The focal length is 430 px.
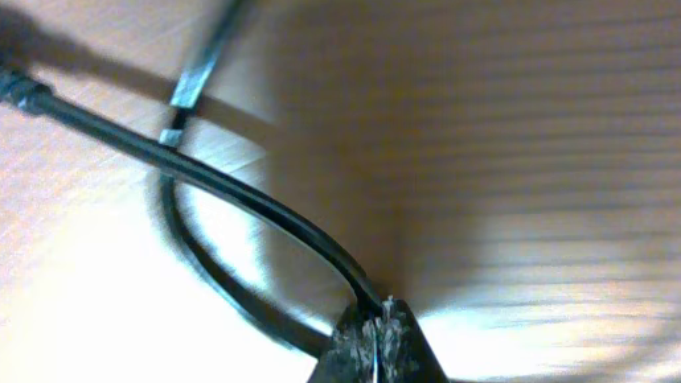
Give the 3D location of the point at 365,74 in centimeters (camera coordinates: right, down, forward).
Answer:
(0.5, -2.2, 8.1)

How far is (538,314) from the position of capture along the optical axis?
92 millimetres

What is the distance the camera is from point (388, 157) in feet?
0.280

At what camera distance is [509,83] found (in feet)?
0.257

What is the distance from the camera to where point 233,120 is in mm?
87

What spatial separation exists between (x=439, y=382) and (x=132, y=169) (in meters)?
0.073

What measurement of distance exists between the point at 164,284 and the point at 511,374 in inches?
3.26

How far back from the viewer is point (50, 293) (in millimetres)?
104

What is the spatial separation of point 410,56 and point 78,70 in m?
0.065

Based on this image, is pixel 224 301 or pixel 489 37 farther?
pixel 224 301

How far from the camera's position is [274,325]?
100mm

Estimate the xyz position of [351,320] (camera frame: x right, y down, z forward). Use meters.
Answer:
(0.002, 0.027, 0.090)

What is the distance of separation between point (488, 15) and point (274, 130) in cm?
4.5

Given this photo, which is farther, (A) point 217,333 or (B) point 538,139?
(A) point 217,333

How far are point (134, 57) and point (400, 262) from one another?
0.067 meters

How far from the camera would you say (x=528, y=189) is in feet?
0.275

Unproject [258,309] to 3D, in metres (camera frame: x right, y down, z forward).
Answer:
(-0.019, 0.027, 0.099)

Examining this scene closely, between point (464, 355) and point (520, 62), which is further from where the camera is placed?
point (464, 355)

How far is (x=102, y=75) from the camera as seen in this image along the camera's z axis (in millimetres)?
87

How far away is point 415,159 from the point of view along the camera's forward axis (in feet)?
0.278

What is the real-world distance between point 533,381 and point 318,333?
2.05 inches
